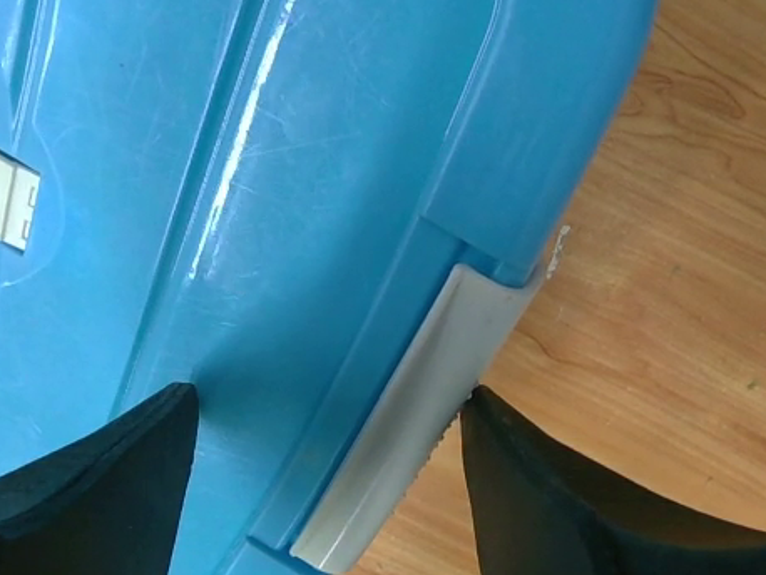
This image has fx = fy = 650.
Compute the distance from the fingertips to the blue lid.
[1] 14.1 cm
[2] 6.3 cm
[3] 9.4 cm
[2] 6.3 cm

